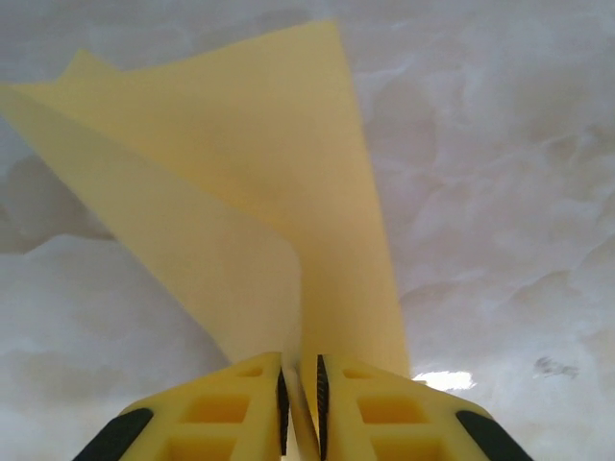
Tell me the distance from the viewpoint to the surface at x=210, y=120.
Approximately 10.6 cm.
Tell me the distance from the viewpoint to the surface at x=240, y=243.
Approximately 11.0 cm.
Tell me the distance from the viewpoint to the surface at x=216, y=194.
Approximately 10.8 cm.
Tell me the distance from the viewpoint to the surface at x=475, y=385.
Approximately 11.8 cm.
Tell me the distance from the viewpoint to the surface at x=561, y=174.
Approximately 11.3 cm.
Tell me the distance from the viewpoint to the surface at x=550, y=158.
Approximately 11.3 cm.
